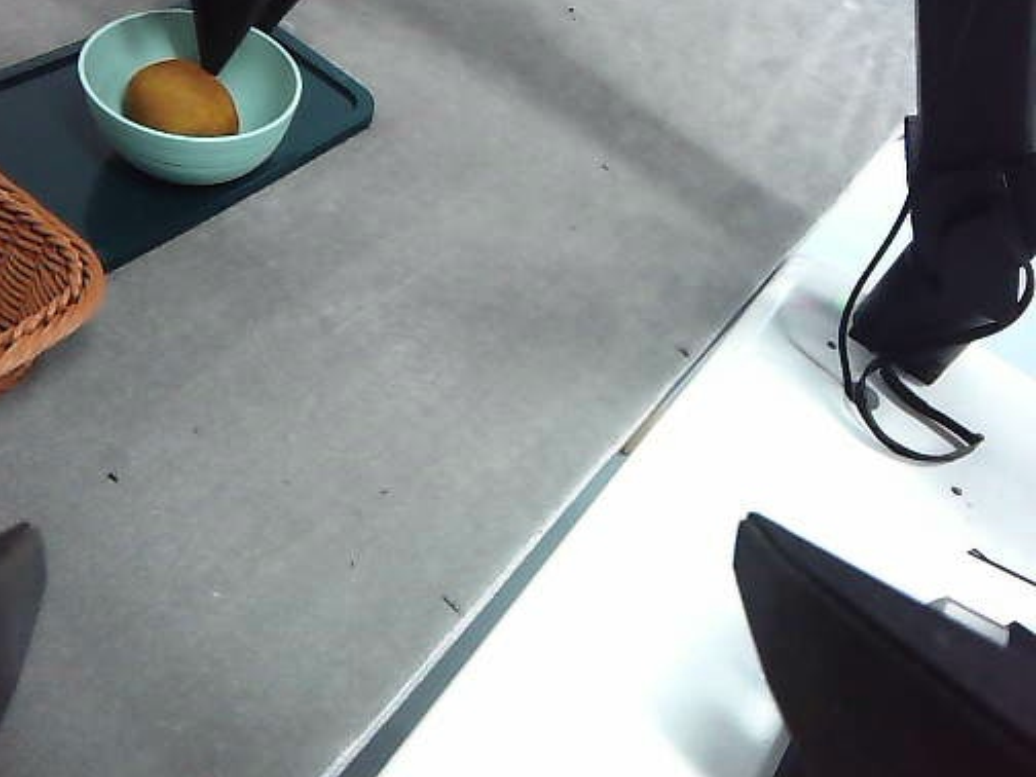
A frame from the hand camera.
The orange-brown fruit measures 6 centimeters across.
